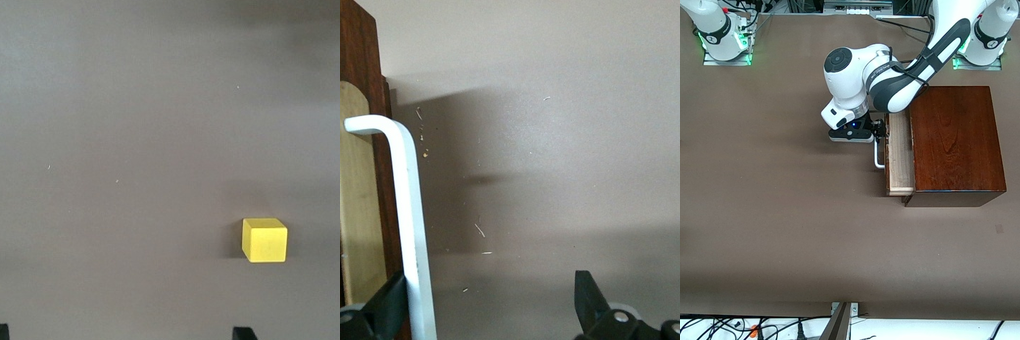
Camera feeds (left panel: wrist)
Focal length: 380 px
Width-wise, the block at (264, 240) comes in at 63 mm.
